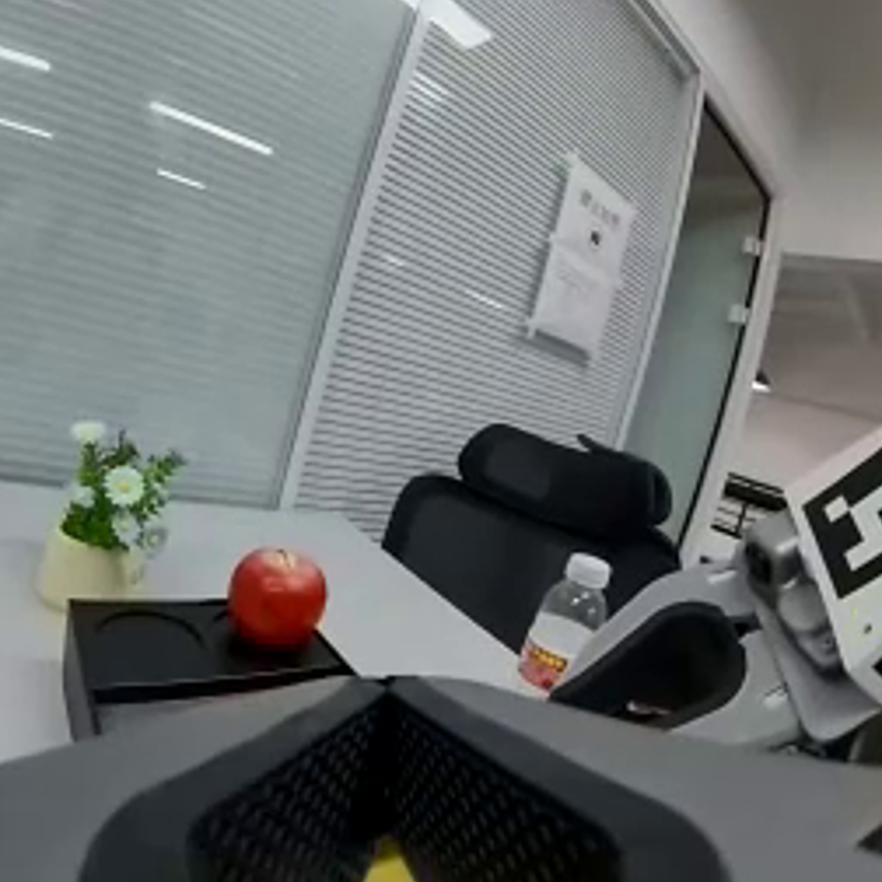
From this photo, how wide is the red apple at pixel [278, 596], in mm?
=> 74 mm
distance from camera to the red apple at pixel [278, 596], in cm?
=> 38.9 cm
